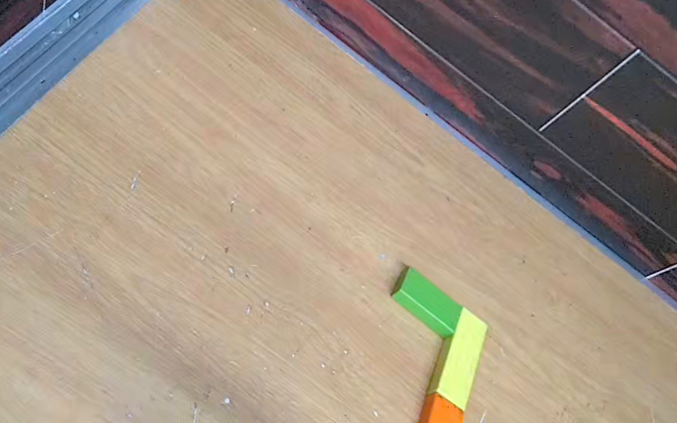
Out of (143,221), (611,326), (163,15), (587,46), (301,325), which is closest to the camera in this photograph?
(143,221)

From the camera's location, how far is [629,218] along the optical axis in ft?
2.207

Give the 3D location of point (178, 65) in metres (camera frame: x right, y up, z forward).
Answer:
(-0.151, 0.126, 0.495)

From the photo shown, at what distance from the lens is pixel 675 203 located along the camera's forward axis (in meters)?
0.647

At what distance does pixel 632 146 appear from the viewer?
619 mm

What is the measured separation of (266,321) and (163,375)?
0.313ft

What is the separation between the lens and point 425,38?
0.602 metres

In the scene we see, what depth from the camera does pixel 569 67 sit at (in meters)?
0.586

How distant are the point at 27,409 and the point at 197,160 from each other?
239 mm

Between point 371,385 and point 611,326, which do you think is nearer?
point 371,385

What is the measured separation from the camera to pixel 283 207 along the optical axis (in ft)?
1.551

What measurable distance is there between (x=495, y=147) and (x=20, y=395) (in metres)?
0.550

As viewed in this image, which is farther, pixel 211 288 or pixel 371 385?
pixel 371 385

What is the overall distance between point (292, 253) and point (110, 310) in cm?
16.6

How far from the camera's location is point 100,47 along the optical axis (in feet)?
1.501

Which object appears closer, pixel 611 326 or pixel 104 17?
pixel 104 17

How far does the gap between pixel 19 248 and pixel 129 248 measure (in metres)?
0.079

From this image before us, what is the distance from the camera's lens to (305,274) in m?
0.448

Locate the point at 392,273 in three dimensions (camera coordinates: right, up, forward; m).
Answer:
(0.045, -0.056, 0.502)

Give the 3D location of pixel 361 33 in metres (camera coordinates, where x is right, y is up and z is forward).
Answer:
(0.017, 0.173, 0.616)

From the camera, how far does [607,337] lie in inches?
24.24

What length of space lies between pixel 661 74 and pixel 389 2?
0.249m

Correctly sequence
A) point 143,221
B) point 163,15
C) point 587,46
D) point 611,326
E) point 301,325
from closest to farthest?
point 143,221
point 301,325
point 163,15
point 587,46
point 611,326
